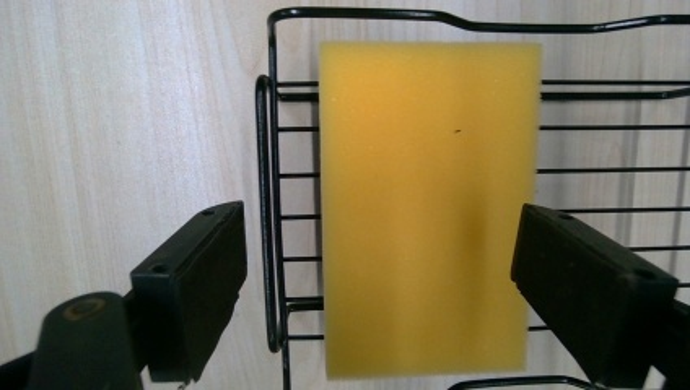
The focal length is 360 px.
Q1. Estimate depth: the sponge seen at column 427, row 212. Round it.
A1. Around 0.11 metres

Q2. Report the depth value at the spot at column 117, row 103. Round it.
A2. Around 0.17 metres

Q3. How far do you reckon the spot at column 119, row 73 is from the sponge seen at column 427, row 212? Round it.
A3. Around 0.16 metres

